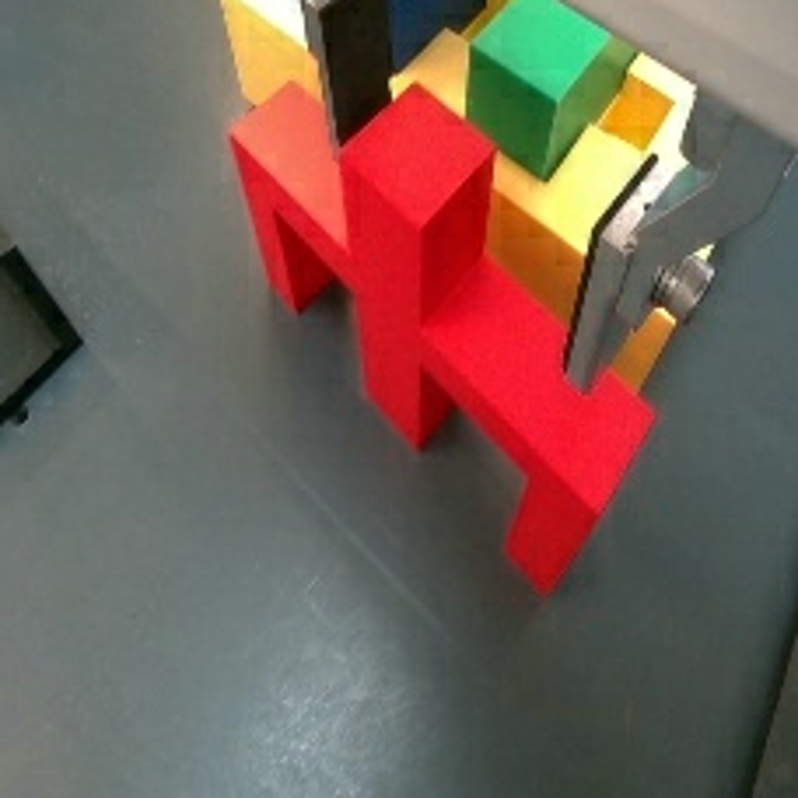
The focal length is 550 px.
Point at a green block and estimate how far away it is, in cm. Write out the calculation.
Position in the image: (544, 71)
Opposite edges: (485, 32), (593, 121)
Size in the image = sqrt((593 - 485)^2 + (121 - 32)^2) = 140 px
Real size: about 5.2 cm
Distance = focal length * real size / size in the image = 550 * 5.2 / 140 = 20.4 cm
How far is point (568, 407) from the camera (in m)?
0.151
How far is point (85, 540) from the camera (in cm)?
19.9
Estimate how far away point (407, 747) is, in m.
0.176
